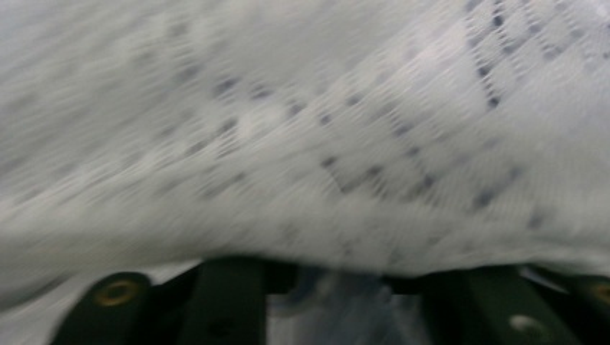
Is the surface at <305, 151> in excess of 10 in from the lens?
no
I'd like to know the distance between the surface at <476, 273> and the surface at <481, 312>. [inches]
0.5 in
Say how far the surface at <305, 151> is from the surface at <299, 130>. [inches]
0.6 in
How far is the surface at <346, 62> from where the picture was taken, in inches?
6.4 in
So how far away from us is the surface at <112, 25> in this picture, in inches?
6.0 in
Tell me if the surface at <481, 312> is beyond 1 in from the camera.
yes
